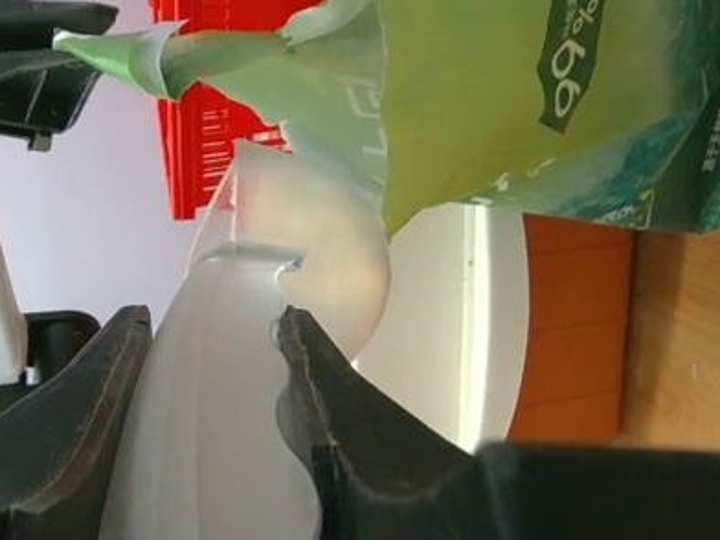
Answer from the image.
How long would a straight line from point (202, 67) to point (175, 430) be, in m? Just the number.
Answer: 0.132
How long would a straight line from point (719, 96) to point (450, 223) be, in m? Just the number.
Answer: 0.165
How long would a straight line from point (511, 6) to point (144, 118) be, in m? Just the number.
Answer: 0.891
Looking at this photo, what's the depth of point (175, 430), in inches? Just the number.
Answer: 4.0
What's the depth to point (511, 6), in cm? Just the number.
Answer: 20.0
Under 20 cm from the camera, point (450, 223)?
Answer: No
